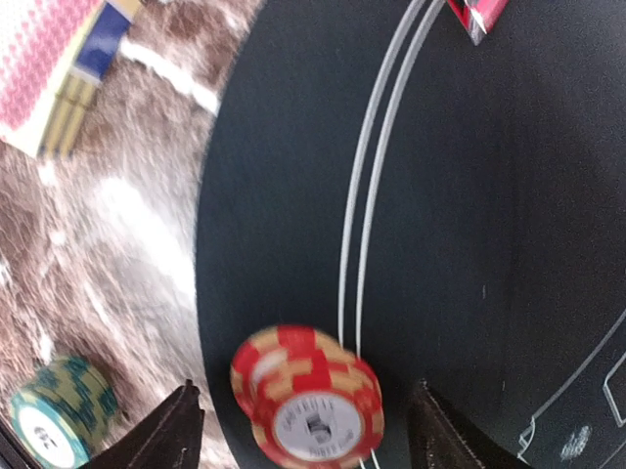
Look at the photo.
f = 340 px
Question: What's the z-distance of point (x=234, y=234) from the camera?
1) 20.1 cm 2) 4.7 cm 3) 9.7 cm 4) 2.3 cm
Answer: 3

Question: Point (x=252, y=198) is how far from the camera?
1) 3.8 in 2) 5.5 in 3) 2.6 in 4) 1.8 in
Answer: 1

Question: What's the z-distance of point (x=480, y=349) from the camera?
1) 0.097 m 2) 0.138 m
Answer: 1

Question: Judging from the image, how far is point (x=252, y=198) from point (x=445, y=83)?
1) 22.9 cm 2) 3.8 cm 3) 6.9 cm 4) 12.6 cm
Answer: 3

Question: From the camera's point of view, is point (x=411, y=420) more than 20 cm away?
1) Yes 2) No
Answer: 2

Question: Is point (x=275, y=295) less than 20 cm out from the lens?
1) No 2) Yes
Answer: 2

